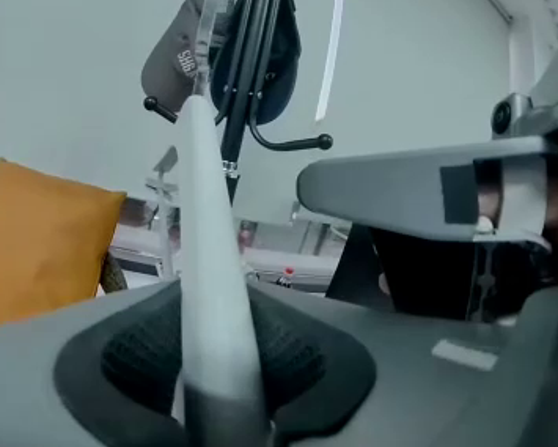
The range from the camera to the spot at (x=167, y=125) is twenty-six inches.
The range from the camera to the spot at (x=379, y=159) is four inches.
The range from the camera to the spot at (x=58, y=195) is seventeen inches.
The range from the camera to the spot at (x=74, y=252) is seventeen inches.
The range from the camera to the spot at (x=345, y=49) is thirty-two inches.
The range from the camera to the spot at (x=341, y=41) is thirty-two inches.
